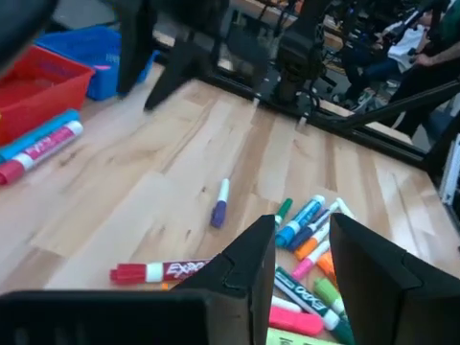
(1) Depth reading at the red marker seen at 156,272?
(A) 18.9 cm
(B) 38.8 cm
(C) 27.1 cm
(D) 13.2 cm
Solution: C
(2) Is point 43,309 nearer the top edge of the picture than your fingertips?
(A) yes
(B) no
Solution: B
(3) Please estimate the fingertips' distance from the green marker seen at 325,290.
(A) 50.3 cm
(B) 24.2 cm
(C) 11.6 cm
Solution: B
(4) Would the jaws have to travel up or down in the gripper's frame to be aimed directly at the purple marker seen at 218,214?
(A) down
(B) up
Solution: A
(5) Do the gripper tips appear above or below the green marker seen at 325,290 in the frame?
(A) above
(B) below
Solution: A
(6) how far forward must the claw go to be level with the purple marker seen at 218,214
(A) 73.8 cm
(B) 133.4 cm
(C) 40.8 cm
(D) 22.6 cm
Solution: D
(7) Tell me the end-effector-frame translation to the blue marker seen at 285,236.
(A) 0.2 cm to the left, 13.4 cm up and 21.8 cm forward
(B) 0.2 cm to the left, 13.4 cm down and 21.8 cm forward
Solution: B
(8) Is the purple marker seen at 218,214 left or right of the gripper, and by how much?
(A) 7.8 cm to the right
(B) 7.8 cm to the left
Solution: B
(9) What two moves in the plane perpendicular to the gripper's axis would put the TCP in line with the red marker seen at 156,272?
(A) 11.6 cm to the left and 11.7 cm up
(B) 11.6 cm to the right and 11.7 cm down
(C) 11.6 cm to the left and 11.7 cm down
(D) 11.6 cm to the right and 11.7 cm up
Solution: C
